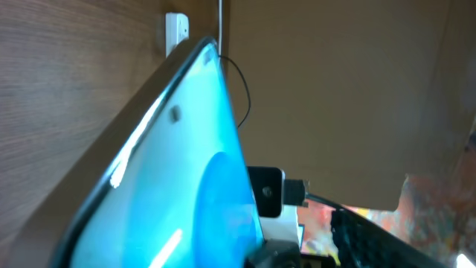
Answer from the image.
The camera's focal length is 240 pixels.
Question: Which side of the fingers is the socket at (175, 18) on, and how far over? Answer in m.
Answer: I'd say 0.116 meters to the left.

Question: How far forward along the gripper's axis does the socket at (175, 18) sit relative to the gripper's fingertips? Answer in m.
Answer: 0.419 meters ahead.

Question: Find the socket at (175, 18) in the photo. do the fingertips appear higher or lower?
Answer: In the photo, the fingertips appear lower than the socket at (175, 18).

